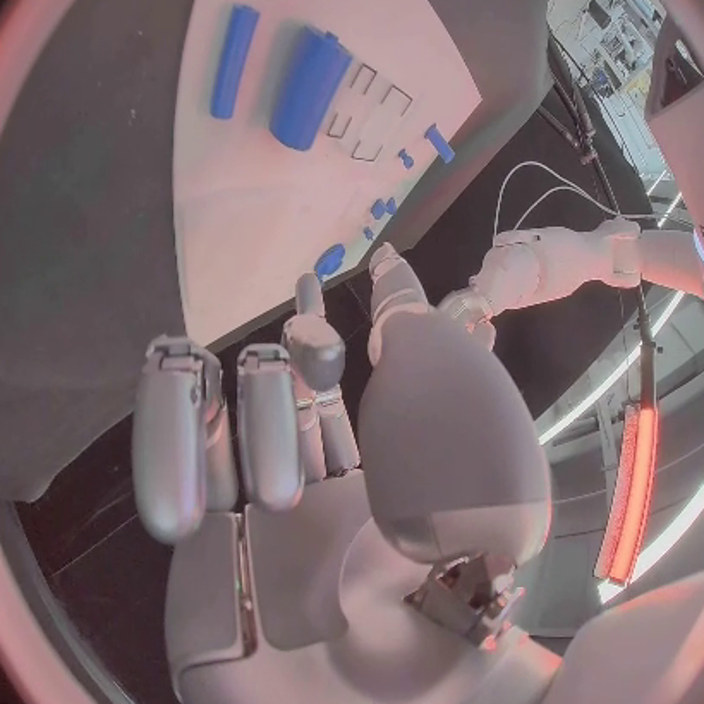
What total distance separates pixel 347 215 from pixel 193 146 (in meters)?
0.23

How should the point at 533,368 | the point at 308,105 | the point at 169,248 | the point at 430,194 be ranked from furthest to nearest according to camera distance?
the point at 533,368 → the point at 430,194 → the point at 169,248 → the point at 308,105

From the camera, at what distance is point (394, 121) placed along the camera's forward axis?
169 mm

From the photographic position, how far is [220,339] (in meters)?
0.33

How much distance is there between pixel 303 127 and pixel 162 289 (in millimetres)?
163

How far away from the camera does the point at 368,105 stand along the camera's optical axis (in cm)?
14.4

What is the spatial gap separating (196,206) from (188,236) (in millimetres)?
24

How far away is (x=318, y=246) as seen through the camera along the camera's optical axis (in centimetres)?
33.0

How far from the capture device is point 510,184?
1.763 ft

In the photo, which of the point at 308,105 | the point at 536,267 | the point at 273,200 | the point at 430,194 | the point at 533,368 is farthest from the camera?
the point at 533,368

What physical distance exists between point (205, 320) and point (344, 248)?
241 mm

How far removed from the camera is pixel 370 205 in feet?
1.06

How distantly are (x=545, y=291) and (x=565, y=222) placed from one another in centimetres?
41.6

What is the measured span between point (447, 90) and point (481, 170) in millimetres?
532

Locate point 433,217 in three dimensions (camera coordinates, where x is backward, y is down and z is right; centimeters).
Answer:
(-66.4, -34.6, 26.0)

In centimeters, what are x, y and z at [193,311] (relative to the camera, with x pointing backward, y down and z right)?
(-22.8, -3.5, -18.2)

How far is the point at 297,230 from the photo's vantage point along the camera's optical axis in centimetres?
26.1

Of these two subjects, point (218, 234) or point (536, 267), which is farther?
point (536, 267)

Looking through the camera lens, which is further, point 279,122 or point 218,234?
point 218,234

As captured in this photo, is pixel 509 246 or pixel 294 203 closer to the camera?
pixel 294 203

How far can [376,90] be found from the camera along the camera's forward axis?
134 mm

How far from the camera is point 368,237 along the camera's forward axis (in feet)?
1.20

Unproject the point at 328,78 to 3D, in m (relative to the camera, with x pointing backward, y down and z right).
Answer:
(-0.095, -0.124, -0.015)
